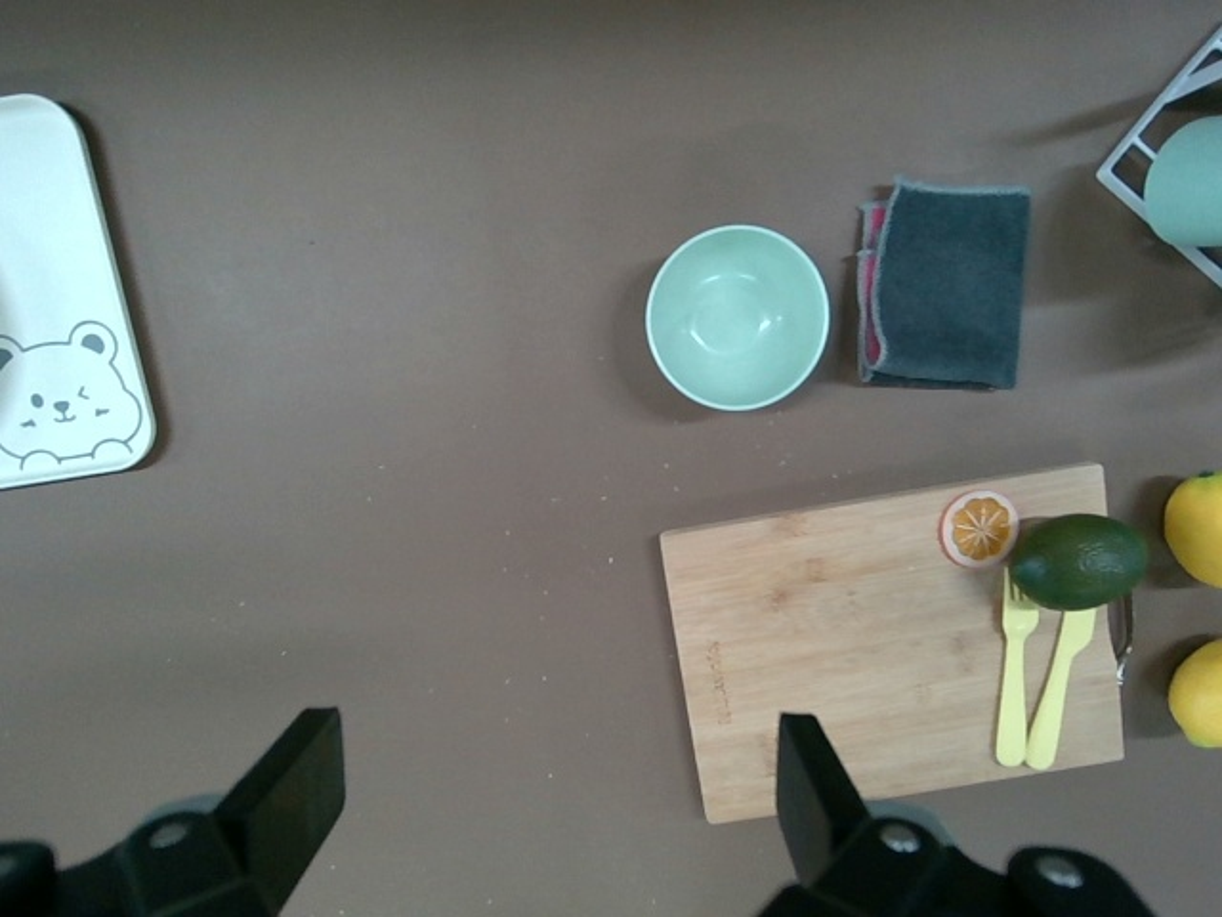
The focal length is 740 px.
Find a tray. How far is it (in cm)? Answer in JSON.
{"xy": [73, 392], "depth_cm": 54.7}
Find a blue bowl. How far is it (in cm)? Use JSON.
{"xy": [736, 314], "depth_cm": 52.3}
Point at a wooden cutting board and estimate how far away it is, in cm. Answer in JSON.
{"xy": [833, 612], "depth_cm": 55.1}
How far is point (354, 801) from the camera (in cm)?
59.6
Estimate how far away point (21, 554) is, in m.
0.570
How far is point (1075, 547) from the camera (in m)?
0.488
